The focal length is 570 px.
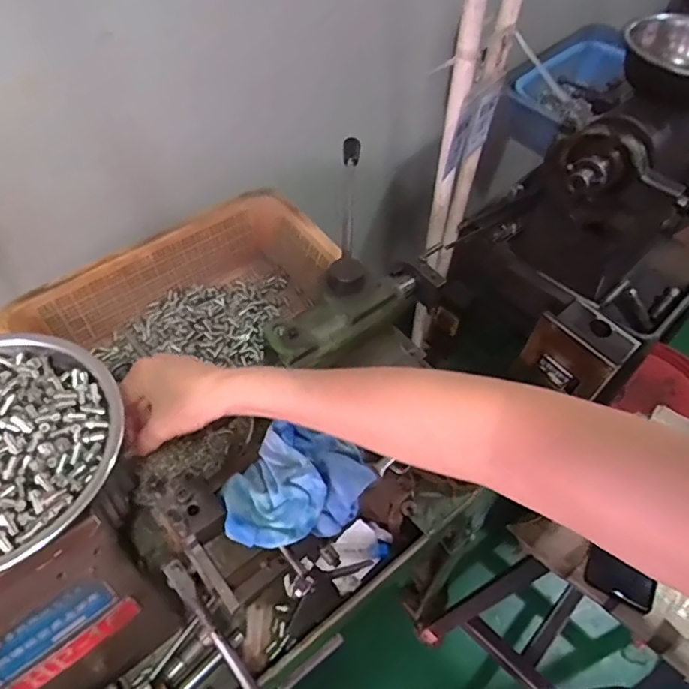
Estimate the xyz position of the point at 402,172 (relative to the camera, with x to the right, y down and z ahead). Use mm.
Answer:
(127, -376, 1234)

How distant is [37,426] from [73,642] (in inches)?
9.34

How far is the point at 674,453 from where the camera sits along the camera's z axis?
252 millimetres

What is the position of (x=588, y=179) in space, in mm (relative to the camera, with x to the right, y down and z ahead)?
(323, -219, 747)

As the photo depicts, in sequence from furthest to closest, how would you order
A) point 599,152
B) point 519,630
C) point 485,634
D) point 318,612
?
point 519,630, point 485,634, point 599,152, point 318,612

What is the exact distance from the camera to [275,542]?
44.0 centimetres

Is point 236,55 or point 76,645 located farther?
point 236,55

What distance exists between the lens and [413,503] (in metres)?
0.662

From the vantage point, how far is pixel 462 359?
4.010ft

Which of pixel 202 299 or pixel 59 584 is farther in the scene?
pixel 202 299

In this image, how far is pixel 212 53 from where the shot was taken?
2.807 ft

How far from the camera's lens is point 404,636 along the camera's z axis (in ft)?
3.954

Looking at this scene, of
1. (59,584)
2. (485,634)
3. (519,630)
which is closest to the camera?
(59,584)

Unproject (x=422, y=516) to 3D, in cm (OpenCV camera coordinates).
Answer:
(9.1, 20.1, 66.0)

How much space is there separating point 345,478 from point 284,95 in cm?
62.8

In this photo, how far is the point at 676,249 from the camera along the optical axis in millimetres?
1039

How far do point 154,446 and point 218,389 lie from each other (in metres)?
0.079

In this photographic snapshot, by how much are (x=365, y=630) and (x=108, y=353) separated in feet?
2.630

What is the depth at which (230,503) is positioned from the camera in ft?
1.464

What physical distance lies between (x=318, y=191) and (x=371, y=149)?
23.9cm

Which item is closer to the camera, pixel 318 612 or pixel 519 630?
pixel 318 612

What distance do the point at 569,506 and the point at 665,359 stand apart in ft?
3.628

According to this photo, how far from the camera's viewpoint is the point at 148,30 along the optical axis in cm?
85.3
